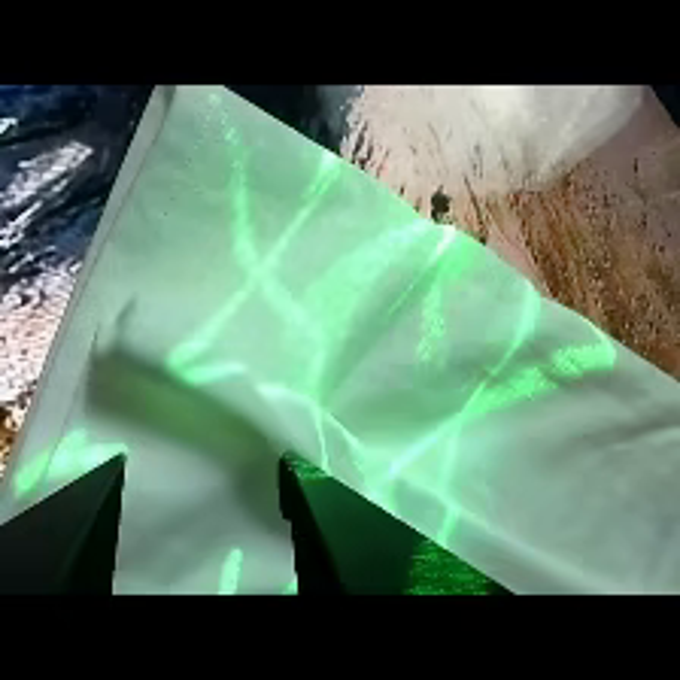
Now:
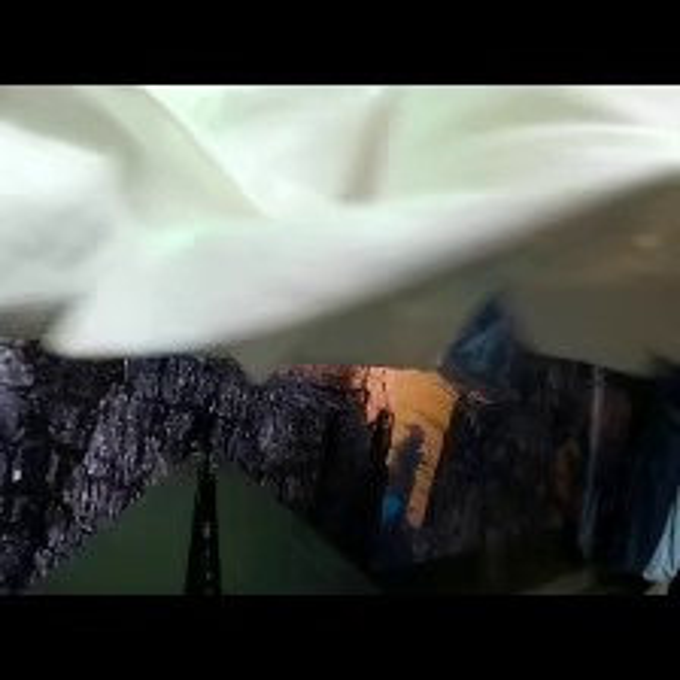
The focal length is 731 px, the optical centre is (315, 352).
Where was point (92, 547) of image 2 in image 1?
on the gripper
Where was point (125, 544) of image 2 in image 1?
on the gripper
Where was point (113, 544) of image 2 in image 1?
on the gripper
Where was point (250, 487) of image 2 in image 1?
on the gripper
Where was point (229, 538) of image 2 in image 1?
on the gripper
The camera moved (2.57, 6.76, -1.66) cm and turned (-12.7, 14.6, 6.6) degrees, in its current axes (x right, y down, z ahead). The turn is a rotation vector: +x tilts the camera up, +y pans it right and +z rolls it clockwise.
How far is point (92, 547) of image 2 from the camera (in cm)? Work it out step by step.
Match in image 1: it moves with the camera, so can't triangulate
Estimated depth ≈ 11.1 cm
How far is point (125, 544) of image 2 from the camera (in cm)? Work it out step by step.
Match in image 1: it moves with the camera, so can't triangulate
Estimated depth ≈ 11.2 cm
